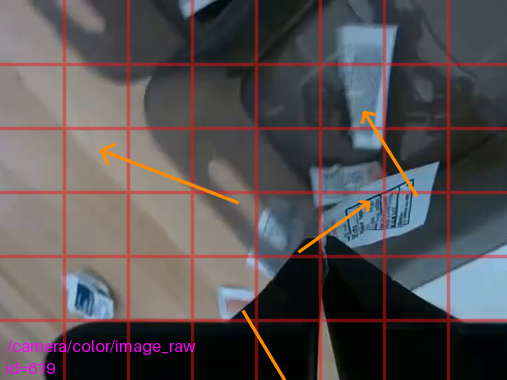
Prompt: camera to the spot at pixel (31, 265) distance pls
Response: 344mm

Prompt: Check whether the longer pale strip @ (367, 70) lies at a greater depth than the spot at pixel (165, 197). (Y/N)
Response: N

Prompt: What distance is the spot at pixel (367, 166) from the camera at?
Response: 202mm

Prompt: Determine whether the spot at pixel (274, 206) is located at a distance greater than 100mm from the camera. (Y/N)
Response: Y

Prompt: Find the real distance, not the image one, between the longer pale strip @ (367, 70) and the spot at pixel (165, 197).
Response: 171mm

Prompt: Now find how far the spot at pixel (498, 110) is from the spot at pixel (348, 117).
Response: 79mm

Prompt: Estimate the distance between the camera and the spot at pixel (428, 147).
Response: 191mm

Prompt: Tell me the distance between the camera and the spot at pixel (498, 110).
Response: 172mm

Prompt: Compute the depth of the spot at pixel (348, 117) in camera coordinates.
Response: 198mm

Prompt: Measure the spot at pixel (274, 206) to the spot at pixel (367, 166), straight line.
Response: 70mm

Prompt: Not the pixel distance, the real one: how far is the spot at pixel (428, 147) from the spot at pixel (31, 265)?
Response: 363mm

